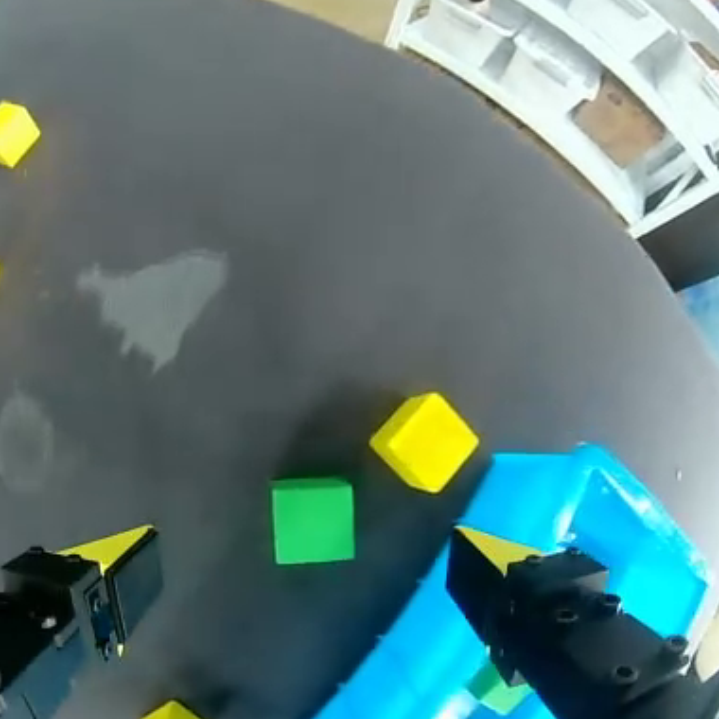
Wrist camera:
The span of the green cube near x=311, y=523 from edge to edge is 3cm.
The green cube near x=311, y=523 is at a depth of 14cm.
